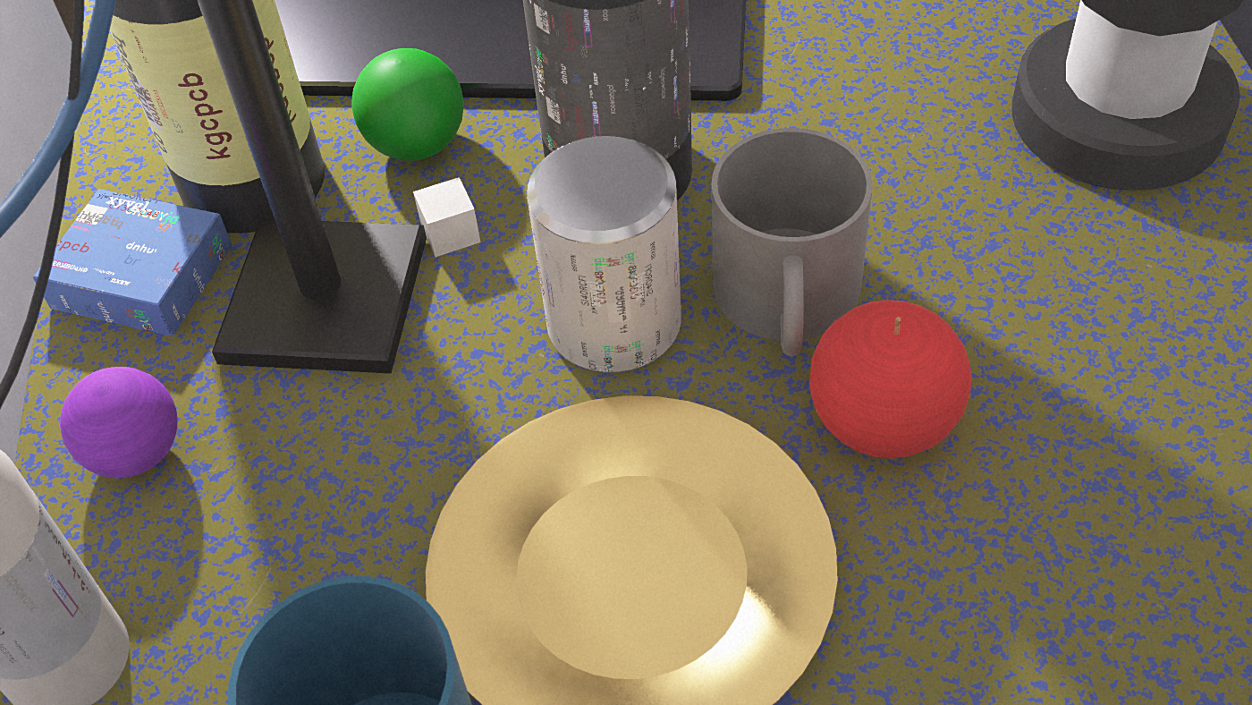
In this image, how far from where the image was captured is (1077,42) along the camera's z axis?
2.693ft

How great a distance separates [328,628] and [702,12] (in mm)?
508

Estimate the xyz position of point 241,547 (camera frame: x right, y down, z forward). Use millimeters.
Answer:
(-192, 98, 717)

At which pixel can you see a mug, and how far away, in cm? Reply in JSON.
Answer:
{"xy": [789, 203], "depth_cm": 81.0}

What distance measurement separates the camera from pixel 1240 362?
0.754 meters

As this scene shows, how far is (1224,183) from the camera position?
835mm

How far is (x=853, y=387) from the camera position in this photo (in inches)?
26.89

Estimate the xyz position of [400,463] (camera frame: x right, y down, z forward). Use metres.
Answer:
(-0.117, 0.058, 0.743)

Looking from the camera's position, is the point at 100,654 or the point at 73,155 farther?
the point at 73,155

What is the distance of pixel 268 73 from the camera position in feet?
2.228

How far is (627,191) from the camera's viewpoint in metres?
0.703

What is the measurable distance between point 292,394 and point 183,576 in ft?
0.383

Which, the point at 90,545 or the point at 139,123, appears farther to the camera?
the point at 139,123

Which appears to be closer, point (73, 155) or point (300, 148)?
point (300, 148)

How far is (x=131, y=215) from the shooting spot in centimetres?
82.7

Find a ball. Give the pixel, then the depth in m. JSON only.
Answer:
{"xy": [118, 422], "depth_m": 0.707}

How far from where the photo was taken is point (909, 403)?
2.221 feet

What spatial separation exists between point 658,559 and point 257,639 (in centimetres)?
20.6

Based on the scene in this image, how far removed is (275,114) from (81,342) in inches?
8.17
